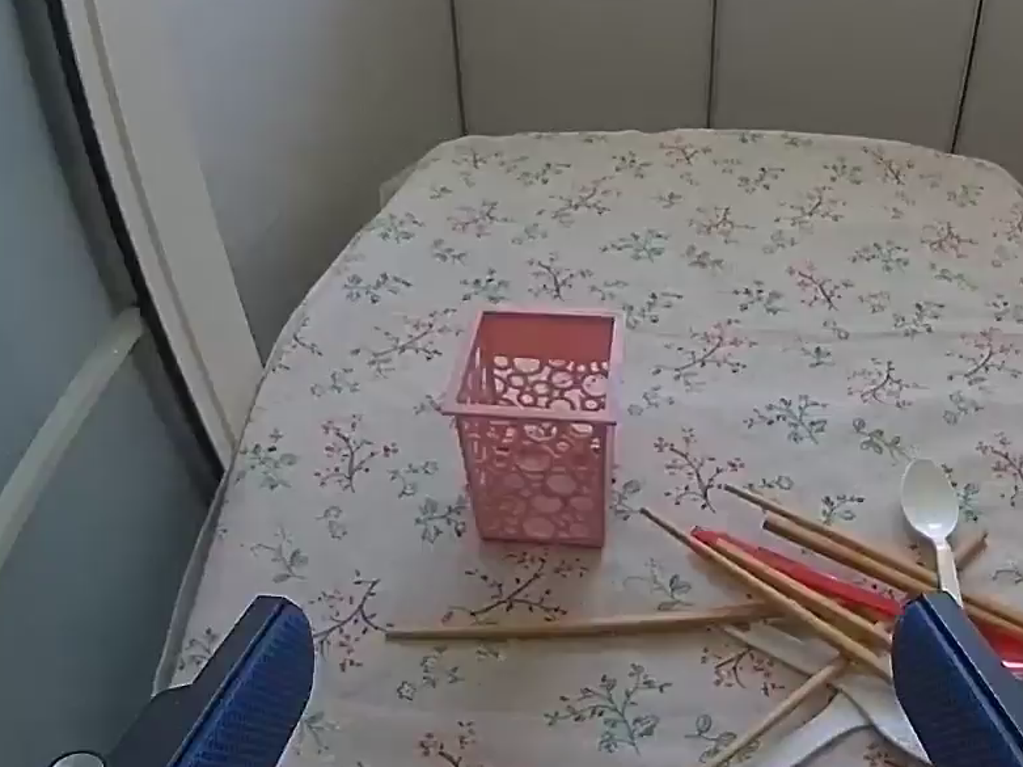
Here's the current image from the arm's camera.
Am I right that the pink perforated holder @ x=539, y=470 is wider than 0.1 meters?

no

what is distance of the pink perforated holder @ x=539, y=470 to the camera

14.8 inches

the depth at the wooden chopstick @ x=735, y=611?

14.9 inches

